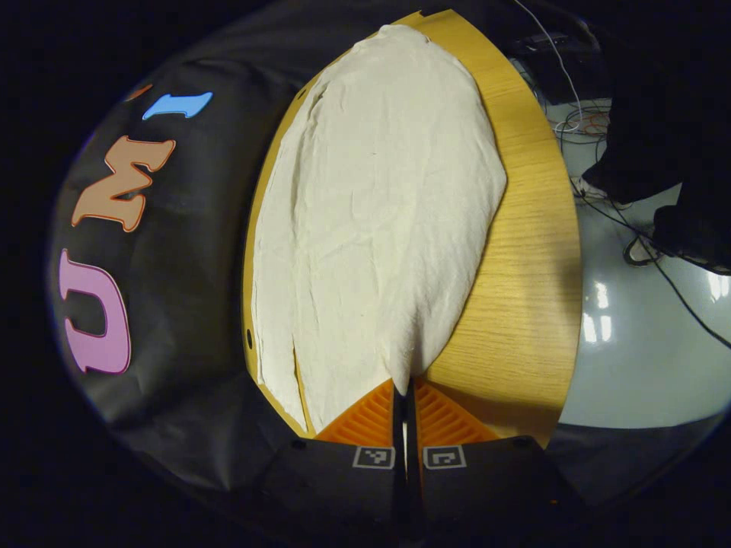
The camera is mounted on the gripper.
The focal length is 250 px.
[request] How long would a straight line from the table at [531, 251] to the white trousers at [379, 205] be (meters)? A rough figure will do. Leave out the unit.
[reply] 0.11
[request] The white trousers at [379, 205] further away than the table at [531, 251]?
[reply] yes
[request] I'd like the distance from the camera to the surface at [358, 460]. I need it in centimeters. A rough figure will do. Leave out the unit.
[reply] 6
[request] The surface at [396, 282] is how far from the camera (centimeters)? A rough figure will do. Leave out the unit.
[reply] 15
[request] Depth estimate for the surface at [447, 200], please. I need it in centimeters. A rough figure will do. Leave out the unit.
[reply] 12
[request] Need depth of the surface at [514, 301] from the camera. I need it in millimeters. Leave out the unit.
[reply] 101
